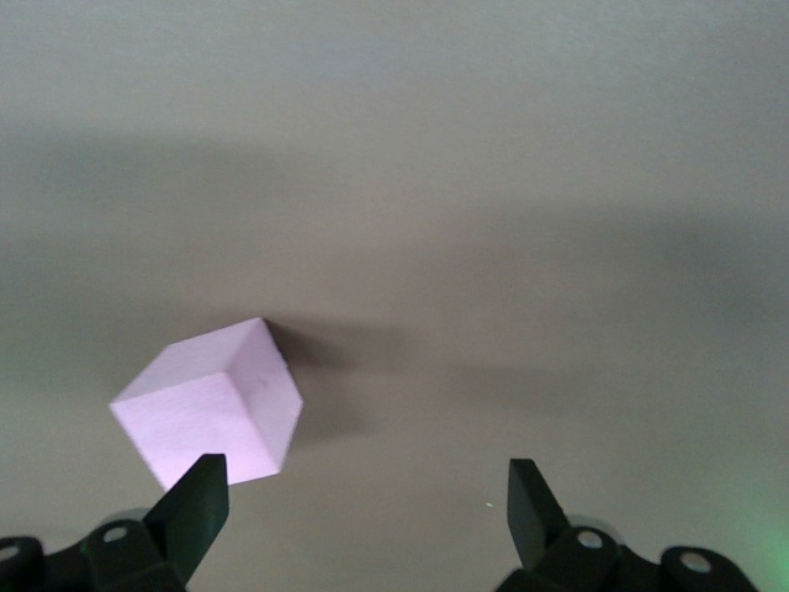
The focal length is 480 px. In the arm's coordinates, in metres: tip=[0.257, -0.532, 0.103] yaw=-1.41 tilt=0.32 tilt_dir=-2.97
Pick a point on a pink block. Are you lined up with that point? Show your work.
Pink block: pixel (217, 391)
Going straight down, the gripper lands at: (378, 332)
Gap right in the picture ~ -0.068 m
Gap up in the picture ~ 0.004 m
Picture right, in the arm's axes = (cos(yaw), sin(yaw)) = (cos(-1.41), sin(-1.41)) = (0.160, -0.987)
Picture up, in the arm's axes = (-sin(yaw), cos(yaw)) = (0.987, 0.160)
Move = gap right * picture right + gap up * picture up = -0.068 * (0.160, -0.987) + 0.004 * (0.987, 0.160) = (-0.007, 0.068) m
Goal = tip + move = (0.257, -0.532) + (-0.007, 0.068) = (0.250, -0.464) m
Distance to move = sqrt((-0.007)**2 + 0.068**2) = 0.068 m
Lined up (within 0.02 m)? 0.068 >= 0.02, so no
